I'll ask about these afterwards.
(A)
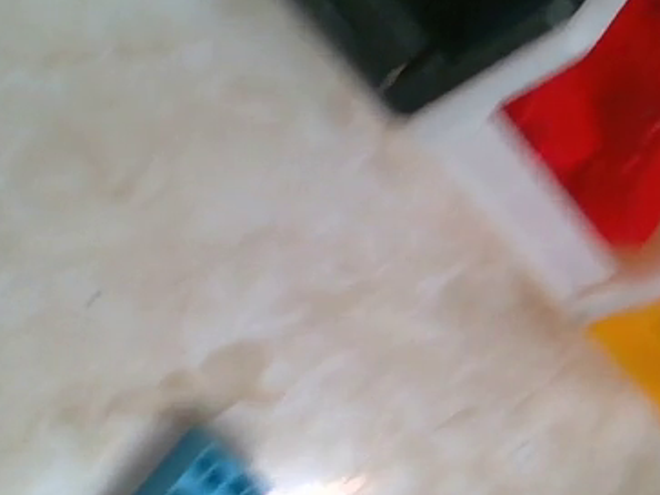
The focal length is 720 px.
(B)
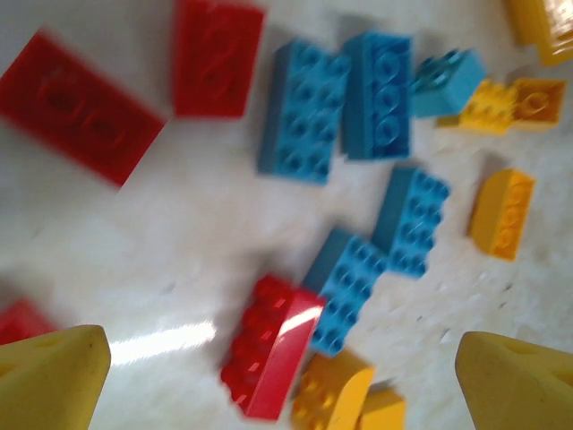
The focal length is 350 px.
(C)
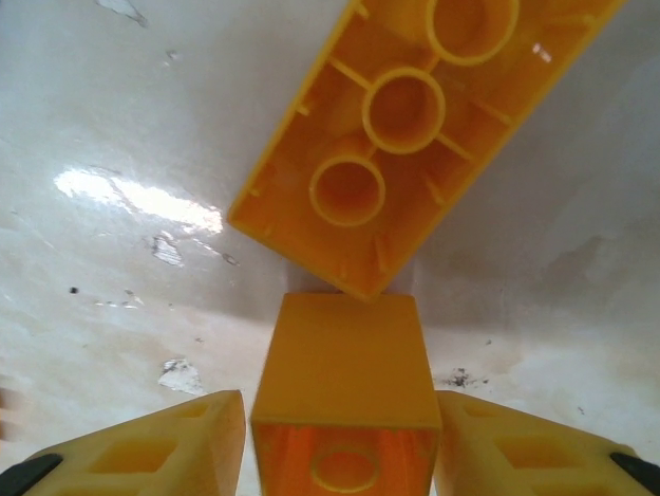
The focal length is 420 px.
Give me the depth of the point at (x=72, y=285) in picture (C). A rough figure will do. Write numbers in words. Eleven centimetres.
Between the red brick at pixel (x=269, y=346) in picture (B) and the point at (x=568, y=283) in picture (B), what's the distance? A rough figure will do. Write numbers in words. Thirty-five centimetres.
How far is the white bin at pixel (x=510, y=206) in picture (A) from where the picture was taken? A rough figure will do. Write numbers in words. Twenty-six centimetres.
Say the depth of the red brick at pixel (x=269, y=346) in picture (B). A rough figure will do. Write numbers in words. Sixteen centimetres.
